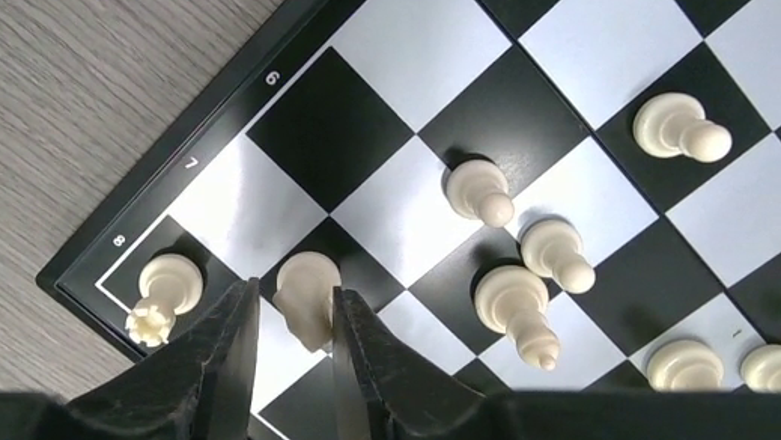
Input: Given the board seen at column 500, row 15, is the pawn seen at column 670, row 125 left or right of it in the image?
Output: Right
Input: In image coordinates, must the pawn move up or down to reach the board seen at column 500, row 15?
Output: Up
